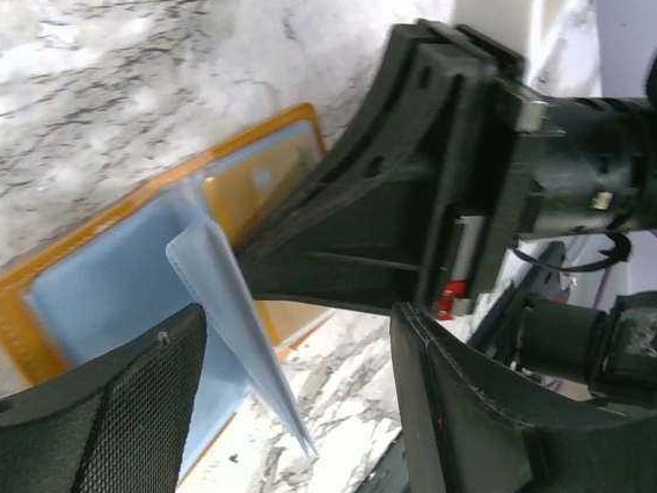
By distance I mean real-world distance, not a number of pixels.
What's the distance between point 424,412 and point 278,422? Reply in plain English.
Estimated: 16.0 cm.
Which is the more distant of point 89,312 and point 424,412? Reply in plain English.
Looks like point 89,312.
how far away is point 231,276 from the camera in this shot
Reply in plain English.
Roughly 16.6 cm.
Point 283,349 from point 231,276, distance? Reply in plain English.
8.8 cm
